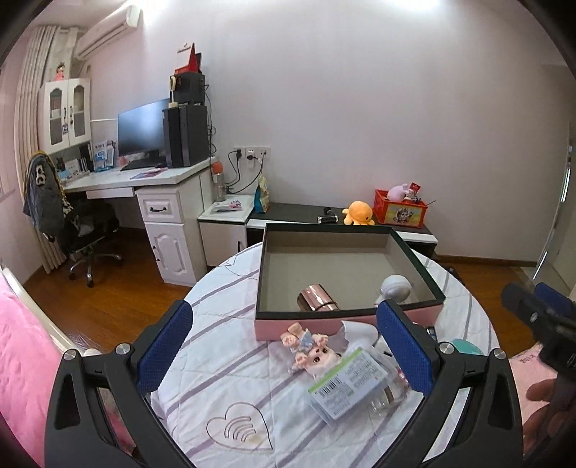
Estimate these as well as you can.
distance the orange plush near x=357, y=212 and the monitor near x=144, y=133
around 1.533 meters
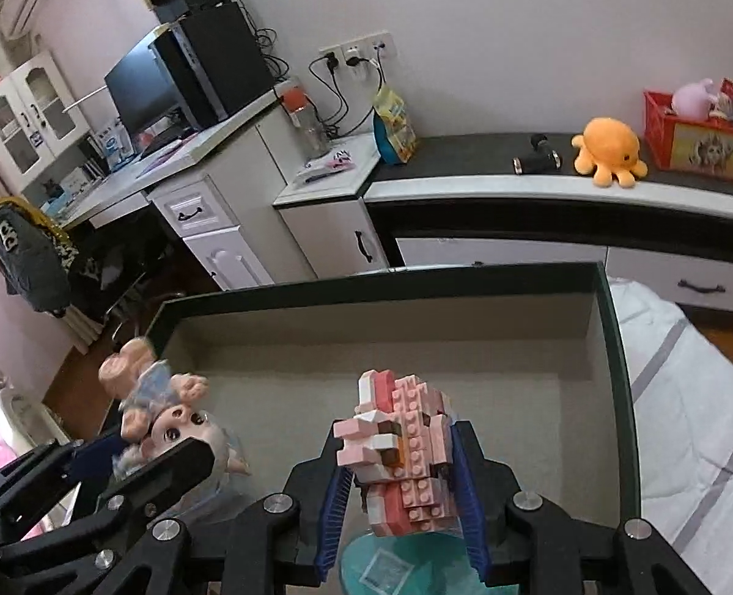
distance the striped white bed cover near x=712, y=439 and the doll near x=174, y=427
around 0.252 meters
